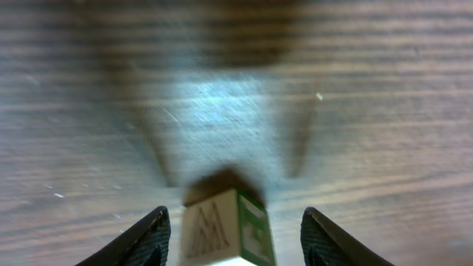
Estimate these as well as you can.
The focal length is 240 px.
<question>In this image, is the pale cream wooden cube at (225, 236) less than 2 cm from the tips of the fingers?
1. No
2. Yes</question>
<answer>2</answer>
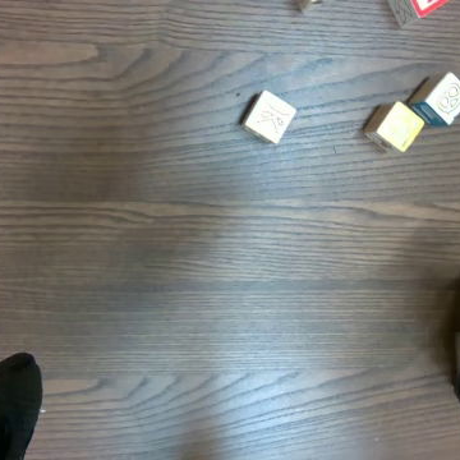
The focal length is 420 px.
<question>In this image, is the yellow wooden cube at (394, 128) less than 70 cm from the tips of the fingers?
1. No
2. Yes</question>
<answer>2</answer>
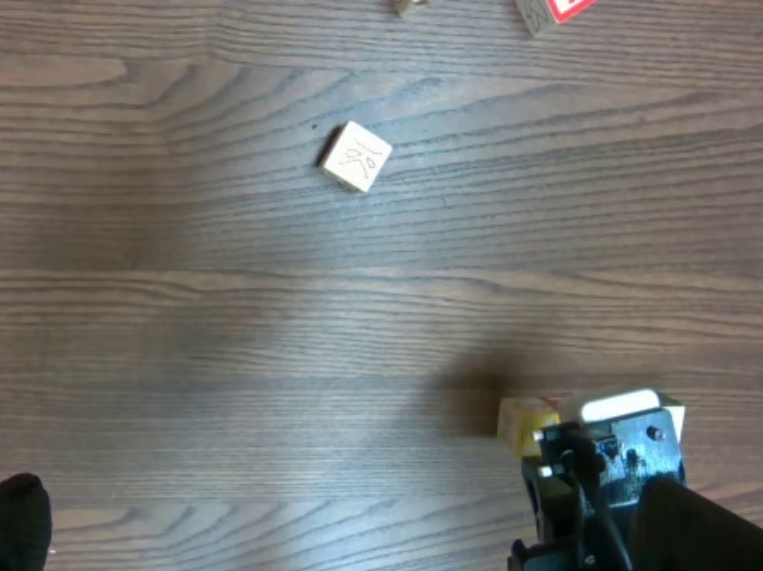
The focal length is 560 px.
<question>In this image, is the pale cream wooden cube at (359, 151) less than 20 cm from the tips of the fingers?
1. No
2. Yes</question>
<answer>1</answer>
